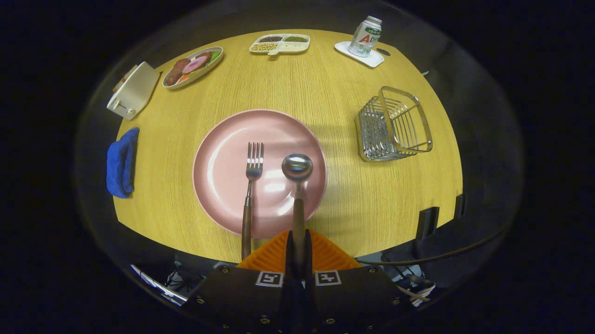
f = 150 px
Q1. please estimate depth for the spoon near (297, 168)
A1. 20.6 cm or so.

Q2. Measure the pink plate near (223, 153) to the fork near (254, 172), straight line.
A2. Close to 6.5 cm.

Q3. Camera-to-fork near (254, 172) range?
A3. Maybe 21.1 cm.

